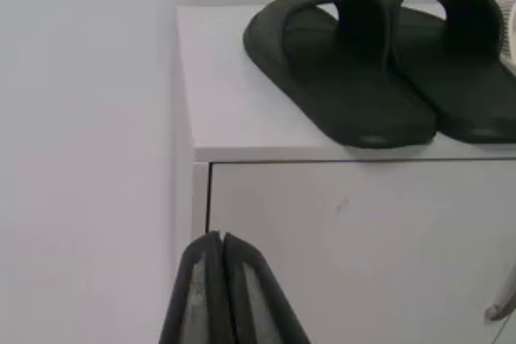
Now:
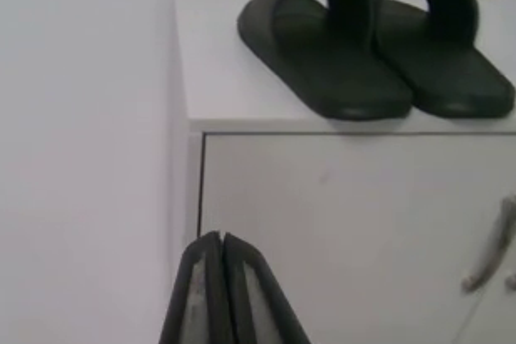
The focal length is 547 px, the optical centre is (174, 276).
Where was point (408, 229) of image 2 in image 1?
[429, 258]
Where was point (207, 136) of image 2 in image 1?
[214, 165]
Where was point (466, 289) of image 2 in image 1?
[491, 318]
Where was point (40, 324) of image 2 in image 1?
[41, 343]
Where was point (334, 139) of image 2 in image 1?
[352, 166]
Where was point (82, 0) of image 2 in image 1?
[80, 13]
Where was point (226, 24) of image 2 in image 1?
[232, 39]
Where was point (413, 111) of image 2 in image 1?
[437, 136]
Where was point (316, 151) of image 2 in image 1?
[332, 179]
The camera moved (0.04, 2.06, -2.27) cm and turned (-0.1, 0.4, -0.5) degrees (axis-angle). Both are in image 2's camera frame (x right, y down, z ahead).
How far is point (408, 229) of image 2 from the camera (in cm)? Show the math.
Match in image 1: (429, 258)
Lens distortion: small
With the camera's turn undone = (429, 258) rotated by (0.1, -0.4, 0.5) degrees = (425, 259)
Parallax in y = 259 - 229 = 30 px
Pixels from centre = 259 - 276 = -17 px
Depth = (focal length * move down - pixels from centre * move ahead) / parallax = (547 * 2.06 - (-17) * (-2.27)) / 30 = (1126.82 - 38.59) / 30 = 1088.23 / 30 = 36.3 cm
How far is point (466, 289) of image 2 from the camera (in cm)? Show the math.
Match in image 1: (491, 318)
Lens distortion: small
With the camera's turn undone = (491, 318) rotated by (0.1, -0.4, 0.5) degrees = (486, 320)
Parallax in y = 320 - 289 = 31 px
Pixels from centre = 320 - 276 = 44 px
Depth = (focal length * move down - pixels from centre * move ahead) / parallax = (547 * 2.06 - 44 * (-2.27)) / 31 = (1126.82 - (-99.88)) / 31 = 1226.7 / 31 = 39.6 cm
